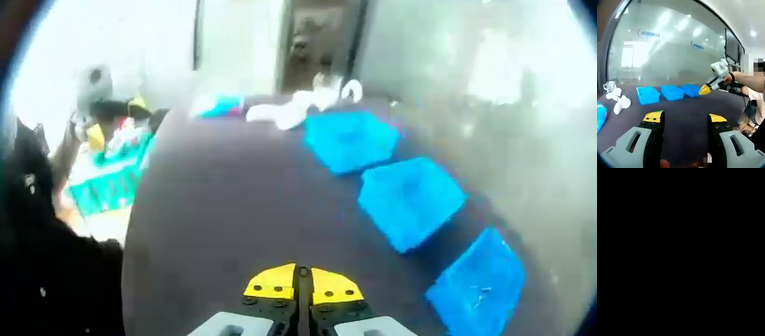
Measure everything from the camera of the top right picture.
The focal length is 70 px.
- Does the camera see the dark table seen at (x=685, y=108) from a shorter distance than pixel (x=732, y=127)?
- nope
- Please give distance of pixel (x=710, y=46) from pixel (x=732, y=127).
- 118cm
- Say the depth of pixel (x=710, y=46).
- 102cm
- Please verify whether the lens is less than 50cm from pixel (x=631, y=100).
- yep
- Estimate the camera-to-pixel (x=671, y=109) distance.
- 35cm
